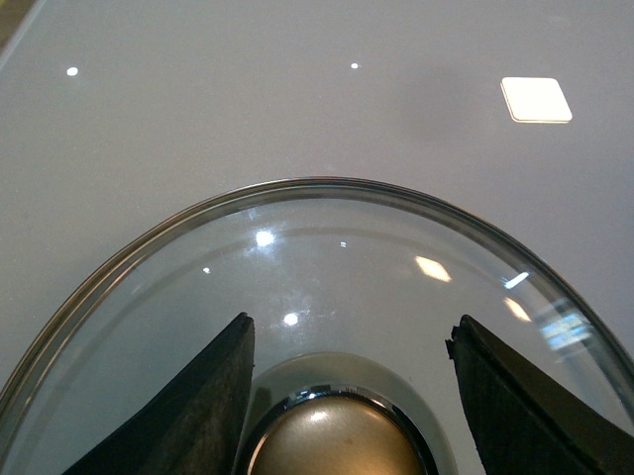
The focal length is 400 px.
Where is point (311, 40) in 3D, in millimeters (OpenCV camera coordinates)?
(-4, -153, 294)

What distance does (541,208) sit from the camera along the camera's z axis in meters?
0.215

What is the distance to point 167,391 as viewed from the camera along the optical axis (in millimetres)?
73

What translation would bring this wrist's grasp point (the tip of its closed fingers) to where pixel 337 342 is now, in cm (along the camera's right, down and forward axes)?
(0.0, 2.2, 7.2)

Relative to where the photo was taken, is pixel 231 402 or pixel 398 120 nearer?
pixel 231 402

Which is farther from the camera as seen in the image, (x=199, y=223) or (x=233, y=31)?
(x=233, y=31)

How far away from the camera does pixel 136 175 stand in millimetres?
224

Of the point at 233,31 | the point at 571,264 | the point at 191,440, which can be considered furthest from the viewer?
the point at 233,31

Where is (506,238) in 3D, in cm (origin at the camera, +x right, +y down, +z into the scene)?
(9.5, -0.2, 19.5)

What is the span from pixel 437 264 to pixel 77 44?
0.985 ft

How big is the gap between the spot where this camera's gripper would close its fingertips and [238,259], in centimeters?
10.5

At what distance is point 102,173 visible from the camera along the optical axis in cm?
22.6

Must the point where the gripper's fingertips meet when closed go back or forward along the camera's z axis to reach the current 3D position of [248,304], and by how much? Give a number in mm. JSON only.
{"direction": "forward", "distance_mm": 82}

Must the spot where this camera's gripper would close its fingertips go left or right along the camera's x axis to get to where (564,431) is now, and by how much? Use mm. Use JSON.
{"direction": "right", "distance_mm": 31}

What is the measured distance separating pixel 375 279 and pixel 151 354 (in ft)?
0.351

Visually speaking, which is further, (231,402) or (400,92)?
(400,92)

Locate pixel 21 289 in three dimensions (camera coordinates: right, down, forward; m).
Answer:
(-0.141, 0.022, 0.187)

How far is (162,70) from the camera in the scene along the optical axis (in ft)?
0.900

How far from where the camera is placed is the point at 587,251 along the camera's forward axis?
0.653 feet

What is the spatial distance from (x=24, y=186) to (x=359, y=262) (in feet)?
0.632

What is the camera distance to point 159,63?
27.8 centimetres

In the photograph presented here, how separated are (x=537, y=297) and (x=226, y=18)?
0.967 feet

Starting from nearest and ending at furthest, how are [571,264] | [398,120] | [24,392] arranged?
1. [24,392]
2. [571,264]
3. [398,120]

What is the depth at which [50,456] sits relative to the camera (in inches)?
5.89

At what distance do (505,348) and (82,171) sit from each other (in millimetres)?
235

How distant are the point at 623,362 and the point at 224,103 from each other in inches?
9.82

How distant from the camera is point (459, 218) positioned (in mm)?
201
